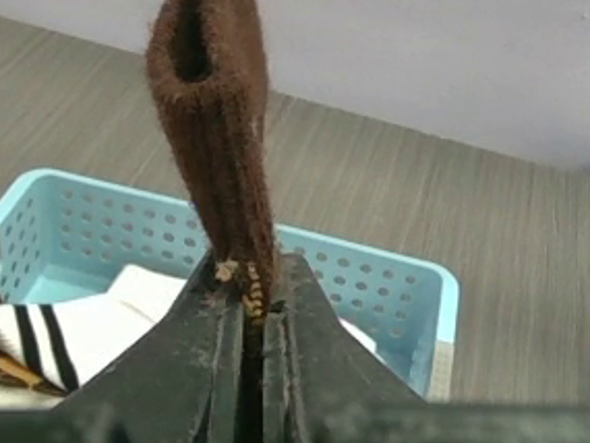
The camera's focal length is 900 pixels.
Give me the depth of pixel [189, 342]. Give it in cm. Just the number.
9.9
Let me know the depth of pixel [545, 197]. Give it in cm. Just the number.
79.6
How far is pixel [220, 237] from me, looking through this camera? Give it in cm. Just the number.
11.8
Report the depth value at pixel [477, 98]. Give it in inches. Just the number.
33.2
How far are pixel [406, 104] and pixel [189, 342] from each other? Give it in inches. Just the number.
30.9
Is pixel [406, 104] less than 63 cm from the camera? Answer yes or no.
no
